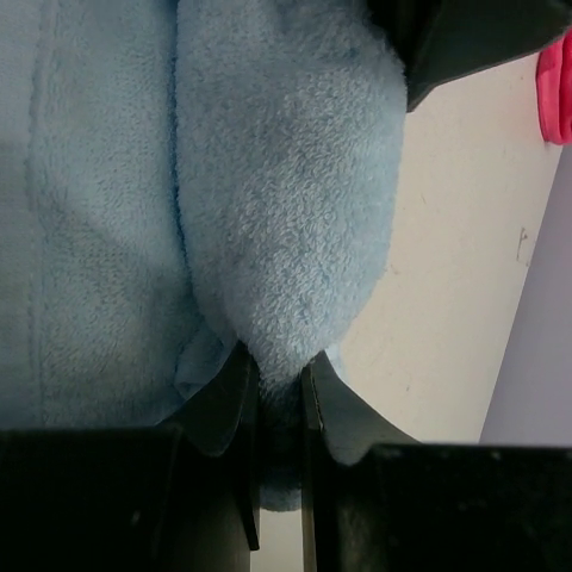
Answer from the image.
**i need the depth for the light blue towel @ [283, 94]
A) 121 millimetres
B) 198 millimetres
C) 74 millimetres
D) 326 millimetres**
A)

